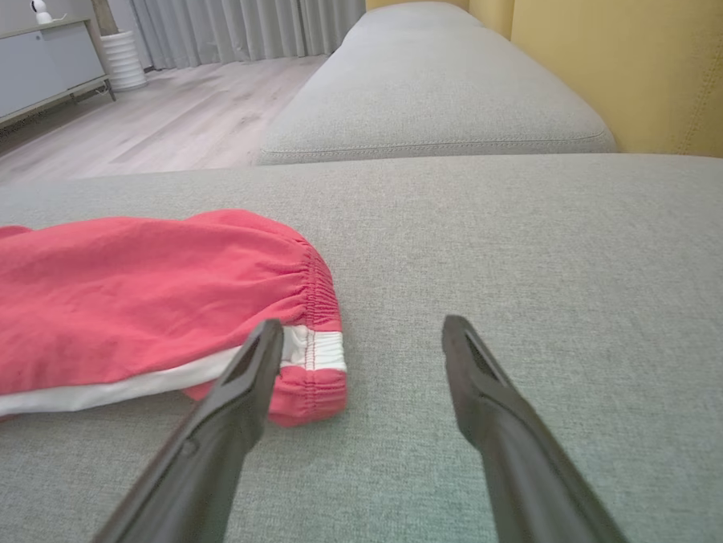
Q: Camera-wise, the spot at pixel (x=299, y=16) or the gathered elastic waistband near (x=317, y=298), which is closer? Reply in plain English.
A: The gathered elastic waistband near (x=317, y=298).
Q: The spot at pixel (x=557, y=292) or the spot at pixel (x=290, y=405), which one's closer? Reply in plain English.
A: The spot at pixel (x=290, y=405) is nearer.
Q: From the camera's point of view, is the spot at pixel (x=111, y=118) more than 200 in away?
A: nope
Q: Let me know the depth of the spot at pixel (x=557, y=195). (Unit: inches) Round it. Reply in plain English.
A: Close to 13 in.
Q: In this picture, how far from the camera is the spot at pixel (x=437, y=251)? (Unit: inches) Round it. Reply in plain English.
A: Close to 10 in.
Q: Give me the range from the camera to the spot at pixel (x=660, y=95). (Unit: inches) Round it. Reply in plain English.
A: About 20 in from the camera.
Q: The spot at pixel (x=111, y=118) and the gathered elastic waistband near (x=317, y=298): distance? (Unit: inches) Round it. Reply in plain English.
A: Estimated: 108 in.
